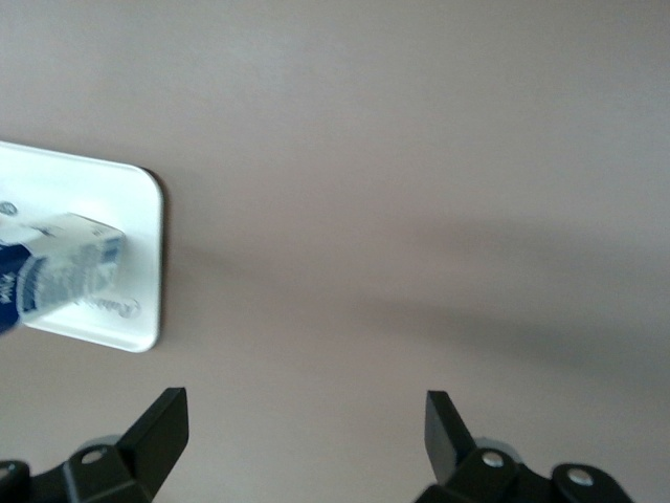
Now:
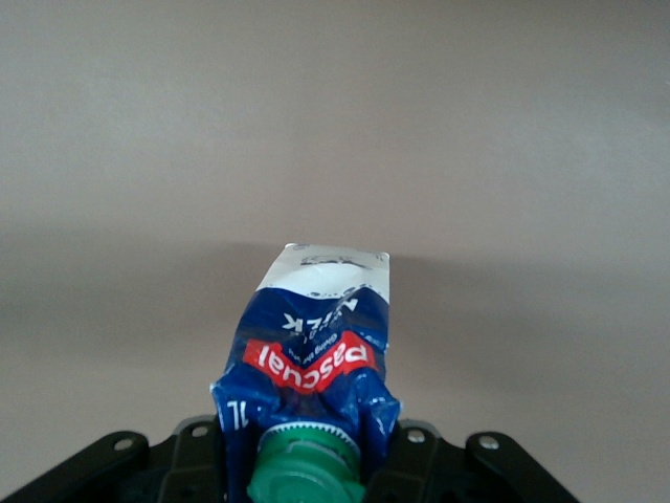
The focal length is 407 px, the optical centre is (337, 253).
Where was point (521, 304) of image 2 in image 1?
out of view
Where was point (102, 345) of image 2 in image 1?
[305, 326]
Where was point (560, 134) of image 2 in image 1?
out of view
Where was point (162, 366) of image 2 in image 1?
[362, 353]
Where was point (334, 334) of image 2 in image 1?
moved
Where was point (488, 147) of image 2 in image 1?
out of view
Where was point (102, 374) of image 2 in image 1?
[301, 353]
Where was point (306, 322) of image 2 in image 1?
moved
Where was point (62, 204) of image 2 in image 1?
[286, 186]
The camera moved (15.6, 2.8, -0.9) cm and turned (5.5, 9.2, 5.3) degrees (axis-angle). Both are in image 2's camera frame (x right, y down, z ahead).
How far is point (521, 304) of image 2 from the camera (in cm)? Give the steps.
Same point in image 1: out of view, so can't triangulate
Depth by eye ≈ 41.8 cm
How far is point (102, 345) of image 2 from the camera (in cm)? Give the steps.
Same point in image 1: (305, 326)
Lens distortion: small
With the camera's turn undone = (305, 326) rotated by (-5.5, -9.2, -5.3) degrees = (246, 375)
Shift in x = 246 - 102 = 144 px
Pixels from centre = 246 - 337 = -91 px
Depth = (focal length × move right - pixels from centre × move ahead) / shift = (407 × 15.6 - (-91) × (-0.9)) / 144 = (6349.2 - 81.9) / 144 = 6267.3 / 144 = 43.5 cm
